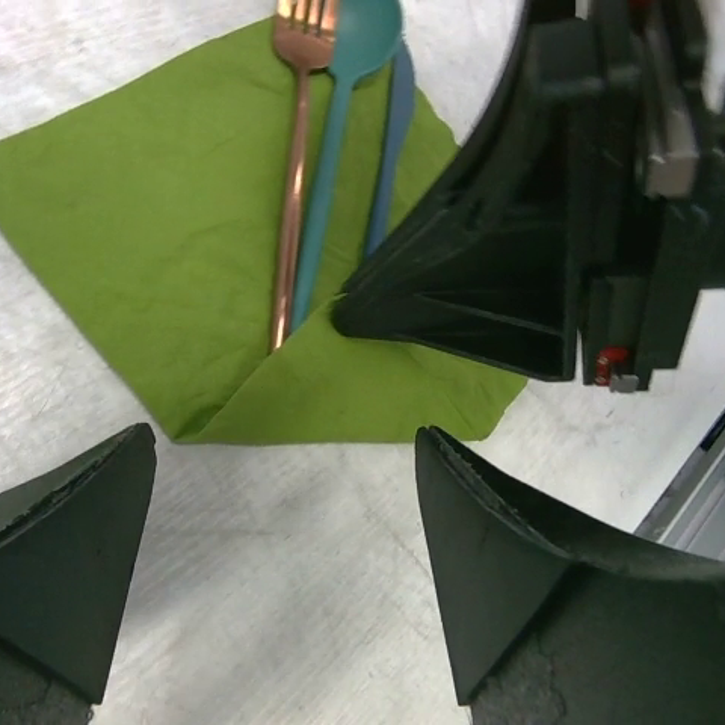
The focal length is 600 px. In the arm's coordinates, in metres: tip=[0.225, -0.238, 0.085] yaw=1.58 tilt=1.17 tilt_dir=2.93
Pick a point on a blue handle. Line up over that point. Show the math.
Blue handle: pixel (317, 212)
Going straight down, the gripper lands at: (204, 457)
Gap right in the image: about 0.039 m
Gap up in the image: about 0.100 m
Image right, in the arm's axes = (cos(yaw), sin(yaw)) = (cos(1.58), sin(1.58)) = (-0.009, 1.000)
Image up, in the arm's axes = (-sin(yaw), cos(yaw)) = (-1.000, -0.009)
Move = gap right * image right + gap up * image up = 0.039 * (-0.009, 1.000) + 0.100 * (-1.000, -0.009) = (-0.100, 0.038) m
Goal = tip + move = (0.225, -0.238) + (-0.100, 0.038) = (0.125, -0.200) m
Distance to move = sqrt((-0.100)^2 + 0.038^2) = 0.107 m
Lined up to begin with (within 0.02 m)? 0.107 >= 0.02, so no
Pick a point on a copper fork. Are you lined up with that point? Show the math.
Copper fork: pixel (304, 26)
Going straight down, the gripper lands at: (204, 457)
Gap right in the image: about 0.029 m
Gap up in the image: about 0.181 m
Image right, in the arm's axes = (cos(yaw), sin(yaw)) = (cos(1.58), sin(1.58)) = (-0.009, 1.000)
Image up, in the arm's axes = (-sin(yaw), cos(yaw)) = (-1.000, -0.009)
Move = gap right * image right + gap up * image up = 0.029 * (-0.009, 1.000) + 0.181 * (-1.000, -0.009) = (-0.181, 0.027) m
Goal = tip + move = (0.225, -0.238) + (-0.181, 0.027) = (0.044, -0.211) m
Distance to move = sqrt((-0.181)^2 + 0.027^2) = 0.183 m
Lined up (within 0.02 m)? 0.183 >= 0.02, so no
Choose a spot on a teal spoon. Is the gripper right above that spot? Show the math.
Teal spoon: pixel (367, 23)
Going straight down, the gripper lands at: (204, 457)
Gap right in the image: about 0.055 m
Gap up in the image: about 0.187 m
Image right, in the arm's axes = (cos(yaw), sin(yaw)) = (cos(1.58), sin(1.58)) = (-0.009, 1.000)
Image up, in the arm's axes = (-sin(yaw), cos(yaw)) = (-1.000, -0.009)
Move = gap right * image right + gap up * image up = 0.055 * (-0.009, 1.000) + 0.187 * (-1.000, -0.009) = (-0.187, 0.053) m
Goal = tip + move = (0.225, -0.238) + (-0.187, 0.053) = (0.038, -0.185) m
Distance to move = sqrt((-0.187)^2 + 0.053^2) = 0.194 m
Lined up (within 0.02 m)? 0.194 >= 0.02, so no
